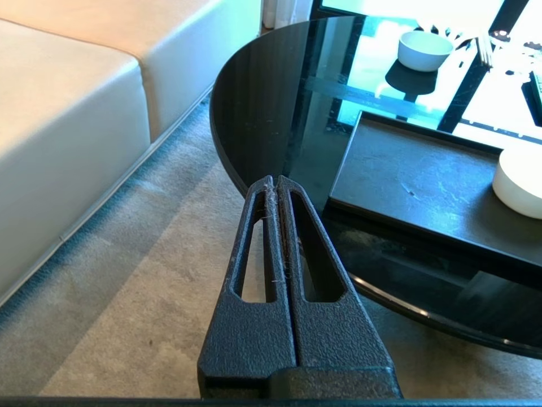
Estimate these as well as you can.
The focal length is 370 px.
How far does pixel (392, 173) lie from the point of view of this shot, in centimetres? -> Its depth is about 58.9 centimetres.
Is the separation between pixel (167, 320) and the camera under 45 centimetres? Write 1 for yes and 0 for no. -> 0
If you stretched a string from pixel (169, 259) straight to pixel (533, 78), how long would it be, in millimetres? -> It's about 954 millimetres.
